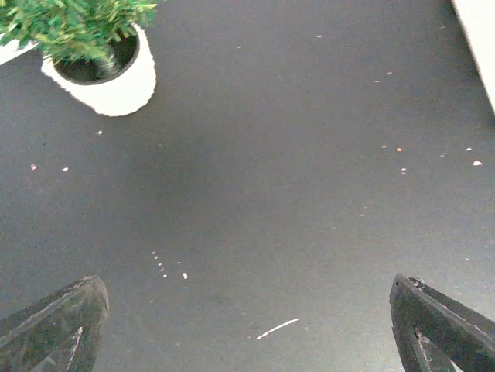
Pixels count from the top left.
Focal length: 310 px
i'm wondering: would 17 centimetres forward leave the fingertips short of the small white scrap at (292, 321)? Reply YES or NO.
NO

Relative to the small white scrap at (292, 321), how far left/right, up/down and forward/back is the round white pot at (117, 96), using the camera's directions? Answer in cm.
Left by 18.8 centimetres, up by 22.7 centimetres, forward by 5.7 centimetres

